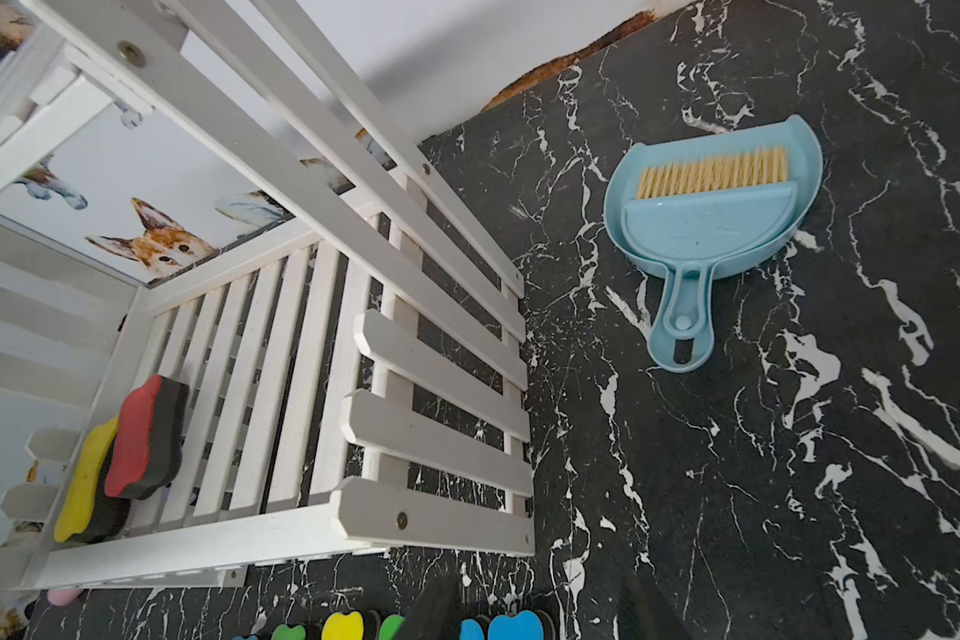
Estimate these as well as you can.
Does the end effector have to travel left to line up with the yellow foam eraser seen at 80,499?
Yes
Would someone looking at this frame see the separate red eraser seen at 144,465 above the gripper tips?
Yes
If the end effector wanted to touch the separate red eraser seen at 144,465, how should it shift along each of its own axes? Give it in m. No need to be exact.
Left by 0.25 metres, then down by 0.11 metres, then forward by 0.16 metres
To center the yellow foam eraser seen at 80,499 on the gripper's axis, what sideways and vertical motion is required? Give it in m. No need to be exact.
Left by 0.30 metres, then down by 0.13 metres
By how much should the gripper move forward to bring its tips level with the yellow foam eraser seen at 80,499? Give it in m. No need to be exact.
0.16 metres
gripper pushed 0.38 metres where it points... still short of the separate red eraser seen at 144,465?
No
